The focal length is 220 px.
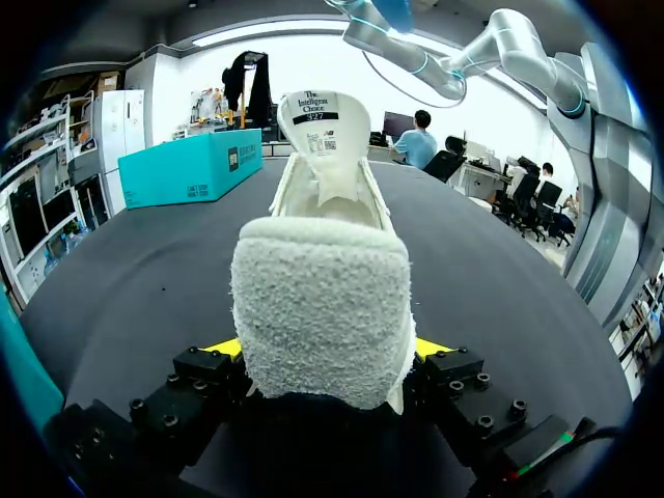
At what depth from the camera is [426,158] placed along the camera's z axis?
197.5 centimetres

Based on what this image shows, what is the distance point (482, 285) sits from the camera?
0.208m

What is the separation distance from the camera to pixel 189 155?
328mm

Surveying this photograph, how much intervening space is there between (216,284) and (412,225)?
11.39 inches

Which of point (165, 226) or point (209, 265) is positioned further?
point (165, 226)

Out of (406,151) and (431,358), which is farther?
(406,151)

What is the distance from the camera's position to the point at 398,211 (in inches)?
15.05

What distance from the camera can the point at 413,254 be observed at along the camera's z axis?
0.840ft

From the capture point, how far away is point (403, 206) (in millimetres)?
404

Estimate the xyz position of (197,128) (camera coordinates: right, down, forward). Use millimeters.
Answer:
(-2042, -1950, 2509)

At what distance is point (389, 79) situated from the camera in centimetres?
228.5

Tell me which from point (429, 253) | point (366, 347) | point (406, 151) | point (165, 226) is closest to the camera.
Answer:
point (366, 347)

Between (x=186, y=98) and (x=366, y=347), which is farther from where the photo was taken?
(x=186, y=98)

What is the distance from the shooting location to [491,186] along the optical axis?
102.85 inches

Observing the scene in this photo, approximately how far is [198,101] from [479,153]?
15.046 feet

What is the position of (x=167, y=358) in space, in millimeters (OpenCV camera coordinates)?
(-119, 76, 114)

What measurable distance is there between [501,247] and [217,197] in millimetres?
546

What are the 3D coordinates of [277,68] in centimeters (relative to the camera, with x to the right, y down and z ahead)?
(-72.1, -255.1, 214.1)

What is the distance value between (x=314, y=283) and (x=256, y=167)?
2.218ft

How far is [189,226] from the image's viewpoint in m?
0.292

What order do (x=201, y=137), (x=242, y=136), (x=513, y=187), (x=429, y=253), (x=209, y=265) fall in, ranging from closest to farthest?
(x=209, y=265), (x=429, y=253), (x=201, y=137), (x=242, y=136), (x=513, y=187)

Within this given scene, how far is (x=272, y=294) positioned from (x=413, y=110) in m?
3.450

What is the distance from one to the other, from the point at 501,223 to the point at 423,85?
3.226 m
